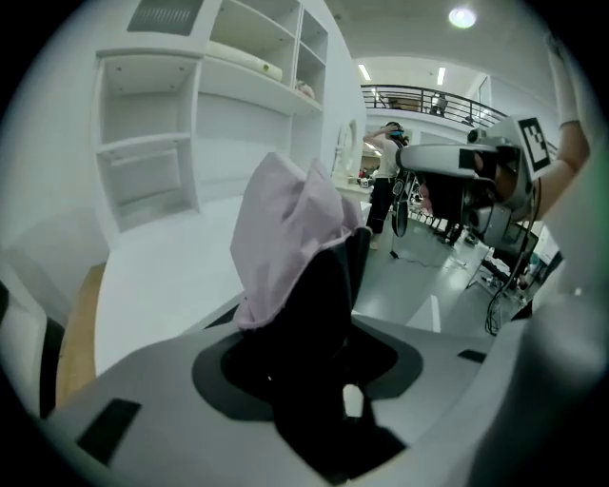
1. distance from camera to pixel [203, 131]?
0.444 m.
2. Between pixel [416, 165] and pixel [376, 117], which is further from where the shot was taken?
Pixel [376, 117].
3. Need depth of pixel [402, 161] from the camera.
0.116 m.
